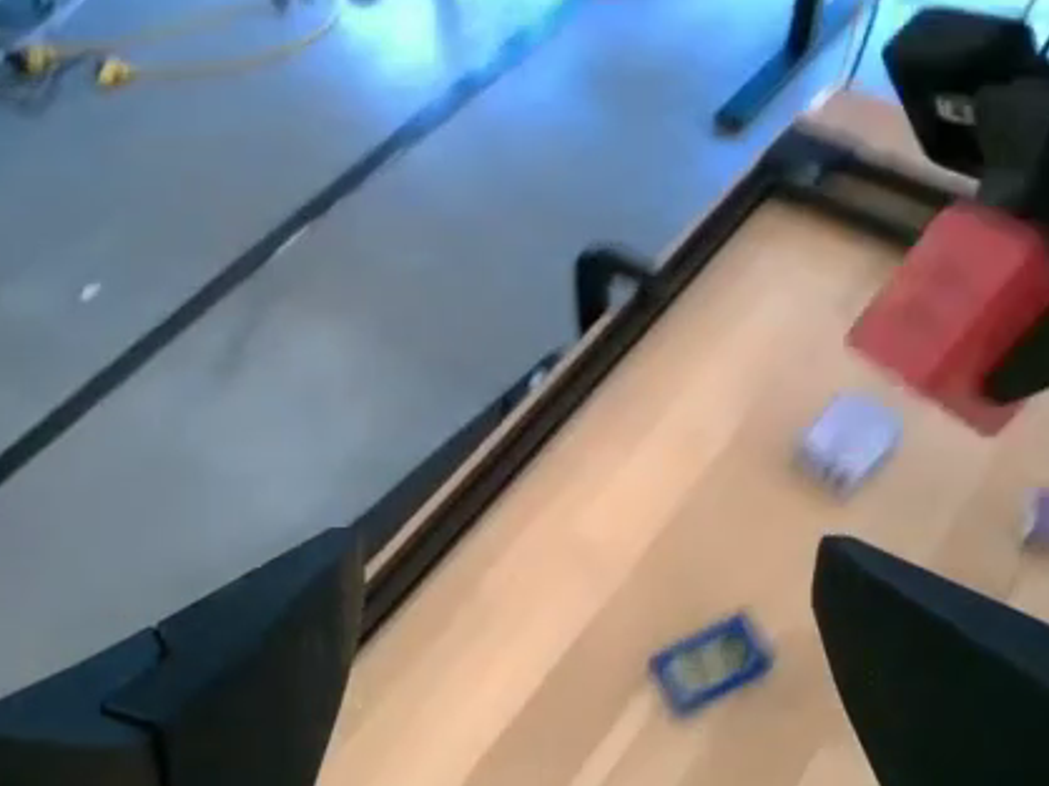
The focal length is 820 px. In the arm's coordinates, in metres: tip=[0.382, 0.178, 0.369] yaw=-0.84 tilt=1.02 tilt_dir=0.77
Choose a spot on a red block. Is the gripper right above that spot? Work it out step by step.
Red block: at (979, 279)
Going straight down, the gripper lands: below the picture
Error right in the picture ~ 0.106 m
Error up in the picture ~ 0.104 m
Picture right, in the arm's axes = (cos(yaw), sin(yaw)) = (cos(-0.84), sin(-0.84)) = (0.667, -0.745)
Picture up, in the arm's axes = (-sin(yaw), cos(yaw)) = (0.745, 0.667)
Move = error right * picture right + error up * picture up = 0.106 * (0.667, -0.745) + 0.104 * (0.745, 0.667) = (0.148, -0.010) m
Target = tip + move = (0.382, 0.178) + (0.148, -0.010) = (0.530, 0.168) m
Length of the move = sqrt(0.148**2 + (-0.010)**2) = 0.148 m
Lined up (within 0.02 m)? 0.148 >= 0.02, so no
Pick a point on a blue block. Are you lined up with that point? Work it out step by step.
Blue block: at (716, 659)
Going straight down, the gripper lands: below the picture
Error right in the picture ~ 0.082 m
Error up in the picture ~ 0.132 m
Picture right, in the arm's axes = (cos(yaw), sin(yaw)) = (cos(-0.84), sin(-0.84)) = (0.667, -0.745)
Picture up, in the arm's axes = (-sin(yaw), cos(yaw)) = (0.745, 0.667)
Move = error right * picture right + error up * picture up = 0.082 * (0.667, -0.745) + 0.132 * (0.745, 0.667) = (0.153, 0.027) m
Target = tip + move = (0.382, 0.178) + (0.153, 0.027) = (0.535, 0.205) m
Length of the move = sqrt(0.153**2 + 0.027**2) = 0.155 m
Lined up (within 0.02 m)? 0.155 >= 0.02, so no
